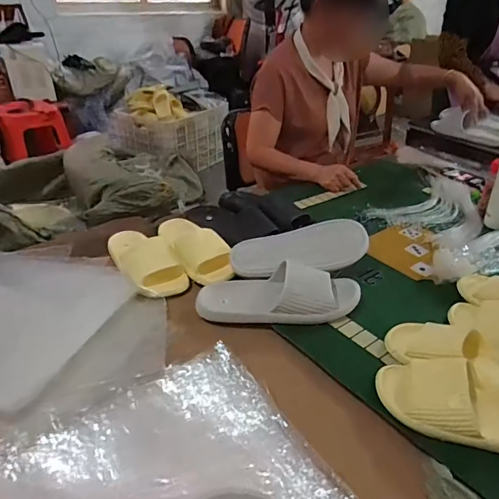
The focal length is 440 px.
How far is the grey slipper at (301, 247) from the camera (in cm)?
90.4
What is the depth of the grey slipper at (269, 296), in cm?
79.1
